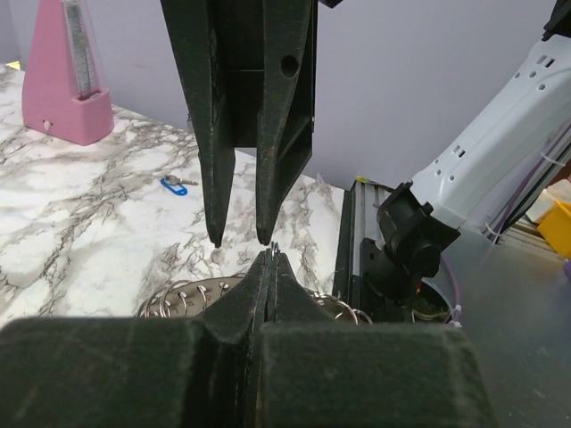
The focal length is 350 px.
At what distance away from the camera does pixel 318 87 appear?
0.643 meters

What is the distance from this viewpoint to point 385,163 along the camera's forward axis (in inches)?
27.66

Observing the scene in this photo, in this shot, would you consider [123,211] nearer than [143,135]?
Yes

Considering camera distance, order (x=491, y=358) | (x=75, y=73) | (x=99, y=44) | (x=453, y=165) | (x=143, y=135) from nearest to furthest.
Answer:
1. (x=453, y=165)
2. (x=491, y=358)
3. (x=75, y=73)
4. (x=143, y=135)
5. (x=99, y=44)

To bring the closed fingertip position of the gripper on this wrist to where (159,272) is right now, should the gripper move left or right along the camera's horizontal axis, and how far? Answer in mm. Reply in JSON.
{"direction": "left", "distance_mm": 140}

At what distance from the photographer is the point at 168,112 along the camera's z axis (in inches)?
28.24

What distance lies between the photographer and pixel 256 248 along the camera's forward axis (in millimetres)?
479

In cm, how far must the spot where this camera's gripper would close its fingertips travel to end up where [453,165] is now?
28.7

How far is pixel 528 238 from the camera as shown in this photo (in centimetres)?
75.9

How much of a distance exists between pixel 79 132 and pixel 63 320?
597 mm

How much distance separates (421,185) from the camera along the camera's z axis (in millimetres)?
390

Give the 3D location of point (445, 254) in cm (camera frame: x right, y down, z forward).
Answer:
(27.5, 6.3, 60.6)

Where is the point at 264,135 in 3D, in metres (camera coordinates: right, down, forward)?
(-0.010, -0.037, 0.157)

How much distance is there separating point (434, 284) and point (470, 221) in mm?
257

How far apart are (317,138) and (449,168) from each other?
36.8 cm

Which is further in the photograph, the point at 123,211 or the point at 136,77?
the point at 136,77

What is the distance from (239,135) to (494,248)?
2.119 ft

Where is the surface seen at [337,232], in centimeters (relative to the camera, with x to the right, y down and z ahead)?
(8.1, 2.3, 56.9)

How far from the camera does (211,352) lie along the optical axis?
0.043 metres

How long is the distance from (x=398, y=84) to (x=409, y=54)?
0.050 meters

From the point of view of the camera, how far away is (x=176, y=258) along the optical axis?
421 millimetres

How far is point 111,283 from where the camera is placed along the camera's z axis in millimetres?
366

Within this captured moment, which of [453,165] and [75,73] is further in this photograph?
[75,73]

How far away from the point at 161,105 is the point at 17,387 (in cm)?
76.2

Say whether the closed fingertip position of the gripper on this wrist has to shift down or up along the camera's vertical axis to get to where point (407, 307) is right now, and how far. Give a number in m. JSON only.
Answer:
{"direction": "down", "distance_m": 0.099}

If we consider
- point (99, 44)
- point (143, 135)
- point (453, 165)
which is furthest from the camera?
point (99, 44)

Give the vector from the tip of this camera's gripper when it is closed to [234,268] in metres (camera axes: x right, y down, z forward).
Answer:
(-0.061, 0.044, 0.287)
